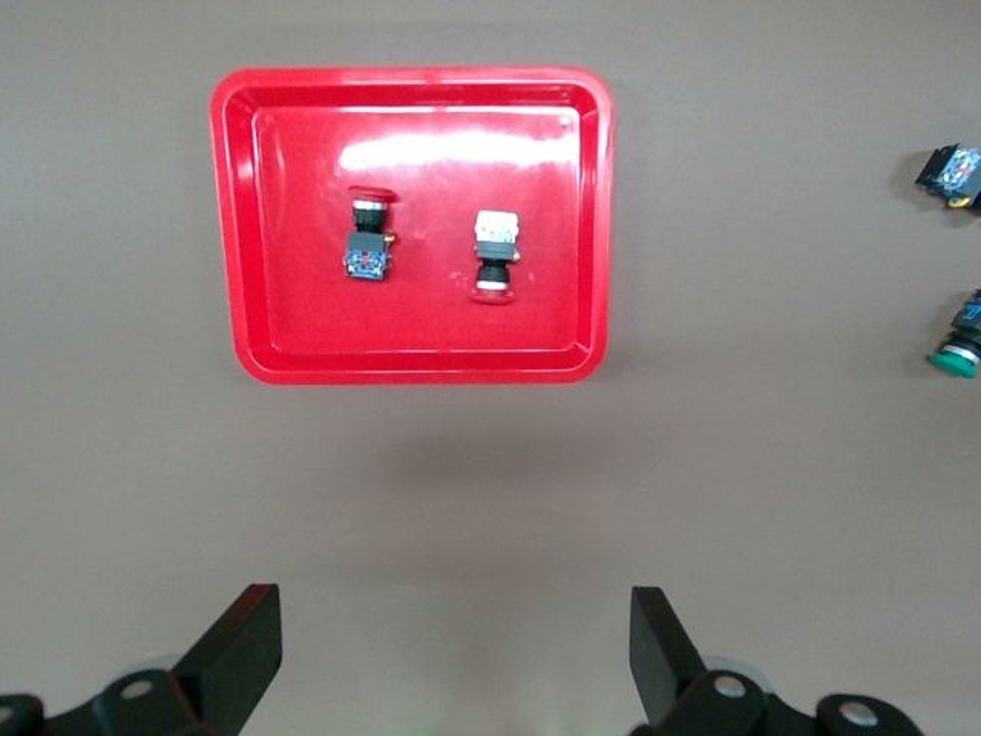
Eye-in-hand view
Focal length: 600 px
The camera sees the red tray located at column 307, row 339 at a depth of 55 cm.
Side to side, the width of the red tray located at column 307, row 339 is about 33 cm.
